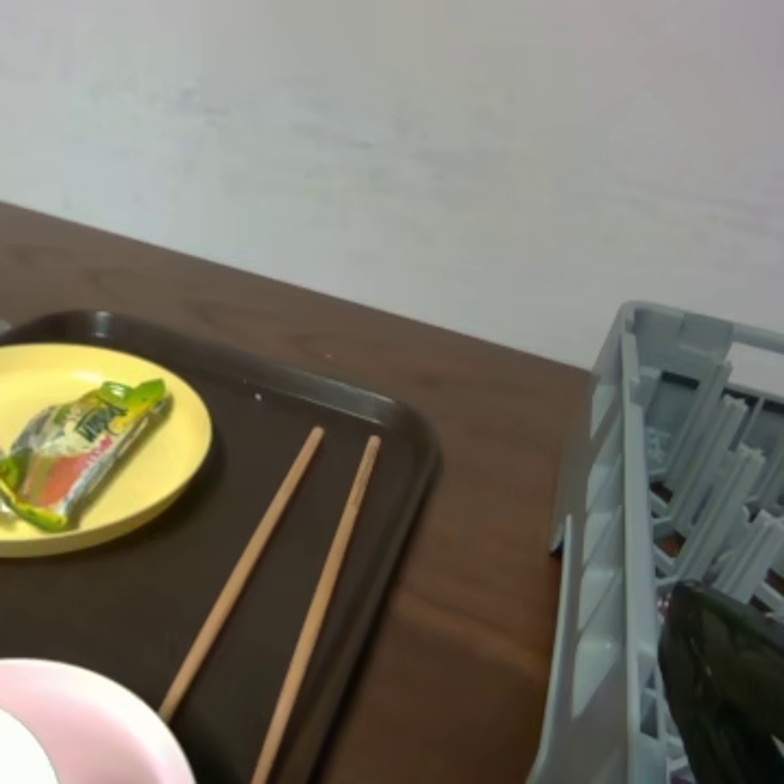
1. Is the rack at (606,578) positioned to the left or right of the gripper in this frame?
Right
2. how far is the rack at (606,578) in front of gripper along the direction its pointing
Give it in mm.
132 millimeters
